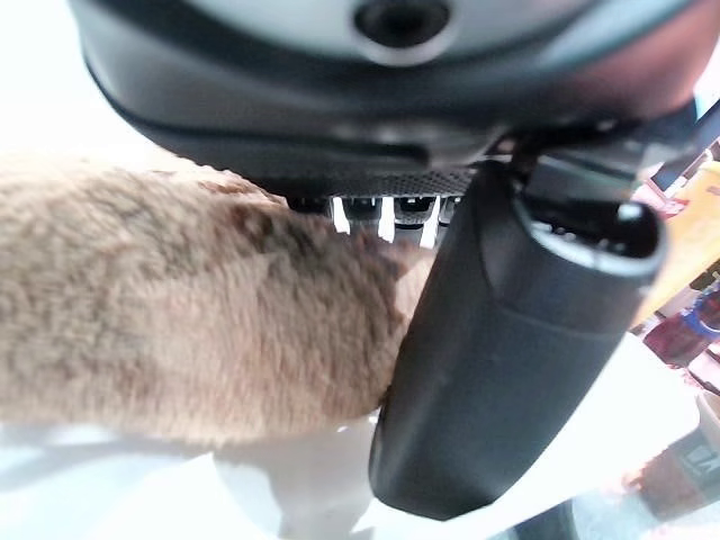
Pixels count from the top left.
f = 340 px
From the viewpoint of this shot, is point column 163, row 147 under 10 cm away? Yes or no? yes
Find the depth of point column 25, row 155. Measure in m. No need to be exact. 0.08 m
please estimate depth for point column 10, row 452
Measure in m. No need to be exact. 0.10 m
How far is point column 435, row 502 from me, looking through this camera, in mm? 96 mm
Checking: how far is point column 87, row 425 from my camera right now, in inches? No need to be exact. 4 in
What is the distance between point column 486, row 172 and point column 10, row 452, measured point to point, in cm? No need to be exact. 15 cm
